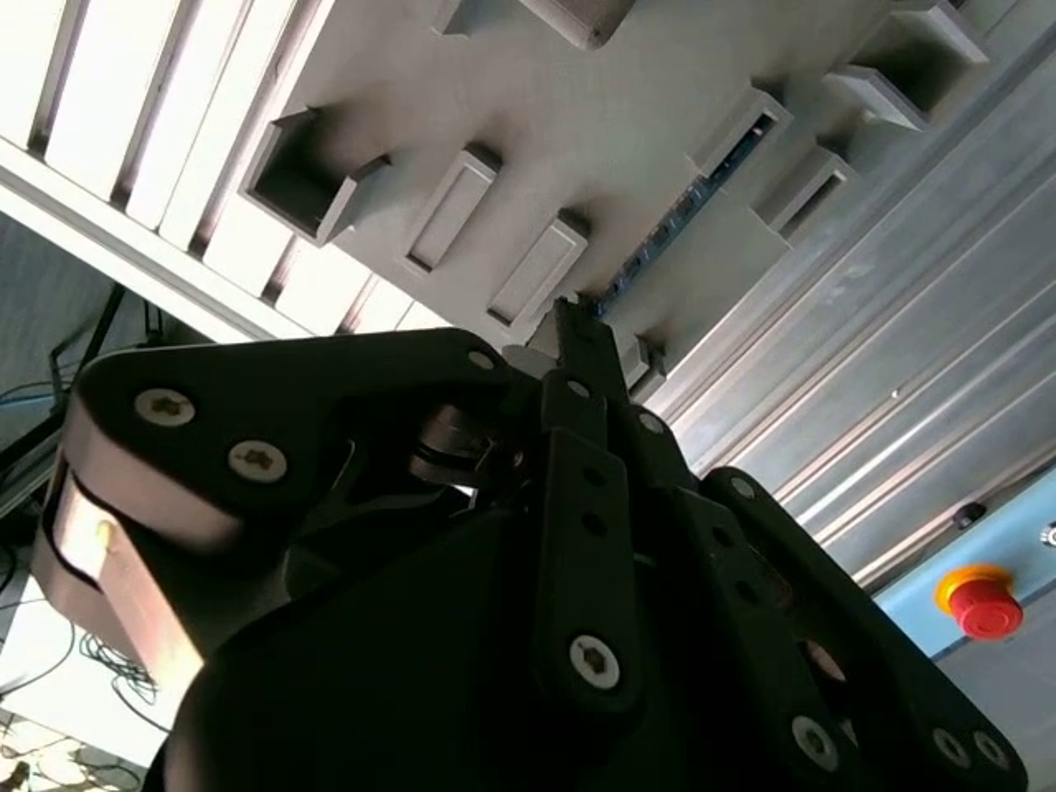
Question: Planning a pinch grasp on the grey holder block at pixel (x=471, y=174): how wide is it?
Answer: roughly 1.8 centimeters

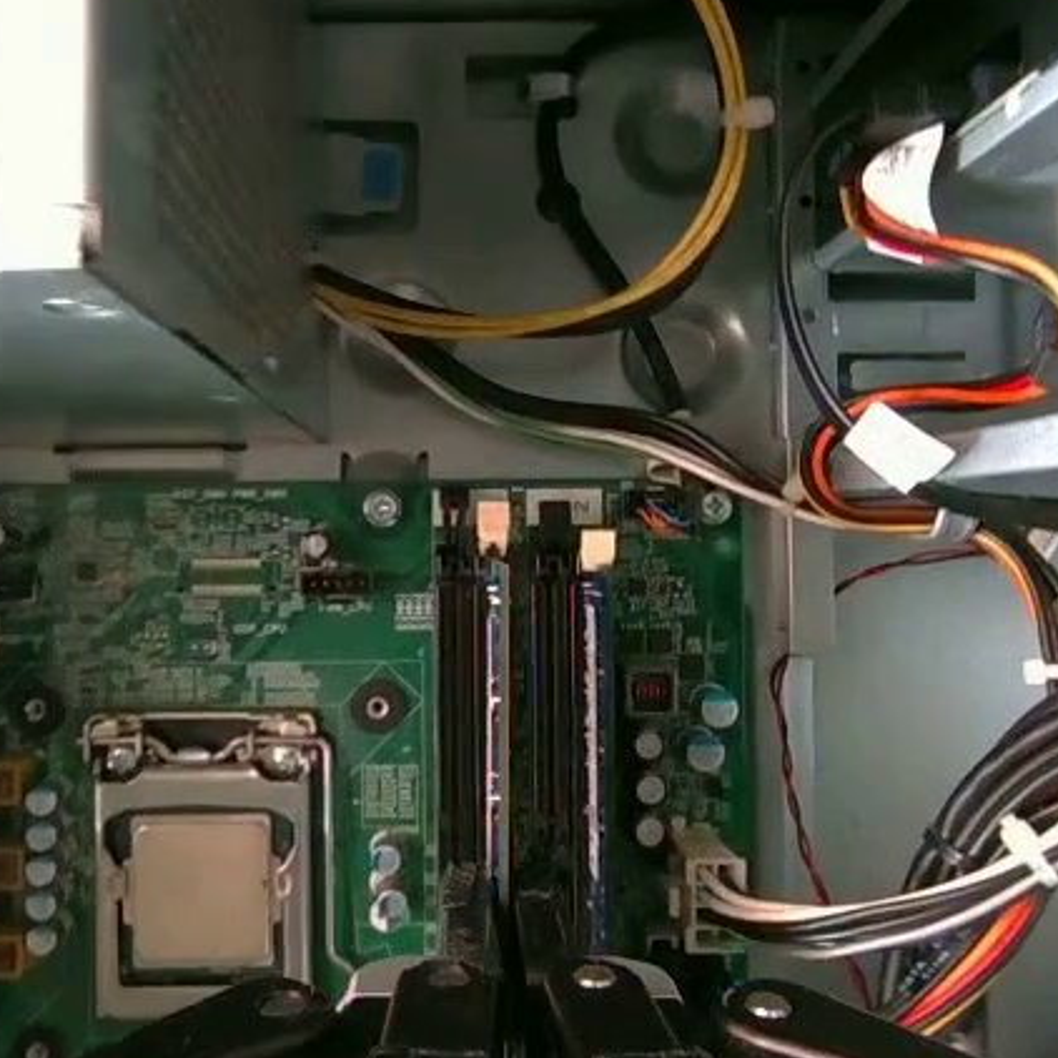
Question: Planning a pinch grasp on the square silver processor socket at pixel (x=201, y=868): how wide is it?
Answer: roughly 3.2 centimeters

